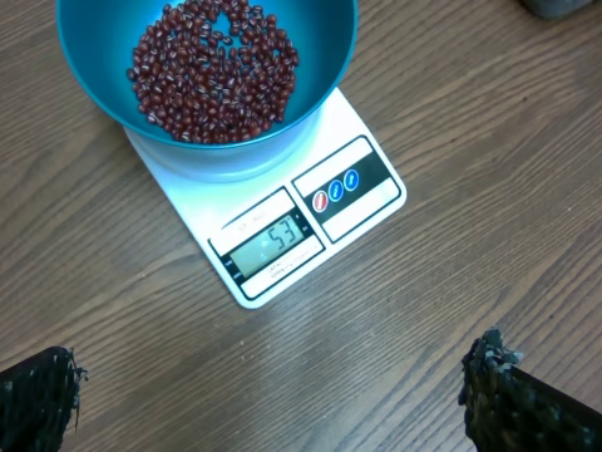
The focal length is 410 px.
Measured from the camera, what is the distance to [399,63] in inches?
13.68

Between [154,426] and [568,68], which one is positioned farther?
[568,68]

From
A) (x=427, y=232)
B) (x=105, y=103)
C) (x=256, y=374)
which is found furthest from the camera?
(x=427, y=232)

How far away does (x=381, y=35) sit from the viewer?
350 mm

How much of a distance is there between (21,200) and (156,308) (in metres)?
0.130

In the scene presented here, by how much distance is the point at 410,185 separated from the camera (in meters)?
0.332

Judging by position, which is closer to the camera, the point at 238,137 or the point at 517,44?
the point at 238,137

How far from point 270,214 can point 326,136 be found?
72mm

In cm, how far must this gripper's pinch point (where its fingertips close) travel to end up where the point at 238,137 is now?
20.3

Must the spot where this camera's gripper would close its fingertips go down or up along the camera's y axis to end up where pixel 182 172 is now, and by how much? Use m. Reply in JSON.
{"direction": "up", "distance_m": 0.071}

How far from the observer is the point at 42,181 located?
11.55 inches

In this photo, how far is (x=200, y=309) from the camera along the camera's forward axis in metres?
0.295

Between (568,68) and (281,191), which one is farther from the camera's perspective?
(568,68)

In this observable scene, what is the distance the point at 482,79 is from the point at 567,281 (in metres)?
0.180

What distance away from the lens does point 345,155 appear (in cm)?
30.6

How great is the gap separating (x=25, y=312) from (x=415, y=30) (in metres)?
0.382

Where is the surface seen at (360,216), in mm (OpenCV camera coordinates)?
(44, -7, 306)

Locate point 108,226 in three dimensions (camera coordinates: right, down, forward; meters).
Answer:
(-0.144, 0.000, 0.295)

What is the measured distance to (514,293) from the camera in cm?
32.9

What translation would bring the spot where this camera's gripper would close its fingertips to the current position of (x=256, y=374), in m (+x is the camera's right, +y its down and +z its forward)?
(-0.026, 0.074, 0.198)

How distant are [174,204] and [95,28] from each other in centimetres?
11.9

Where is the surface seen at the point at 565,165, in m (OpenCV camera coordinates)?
(0.220, -0.051, 0.353)

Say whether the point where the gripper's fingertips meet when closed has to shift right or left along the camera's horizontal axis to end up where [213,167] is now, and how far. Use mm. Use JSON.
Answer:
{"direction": "left", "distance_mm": 52}

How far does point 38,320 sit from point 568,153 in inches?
17.30

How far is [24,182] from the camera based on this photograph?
0.956ft

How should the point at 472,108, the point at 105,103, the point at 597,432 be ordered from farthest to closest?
the point at 472,108
the point at 105,103
the point at 597,432

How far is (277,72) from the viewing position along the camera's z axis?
0.281 metres
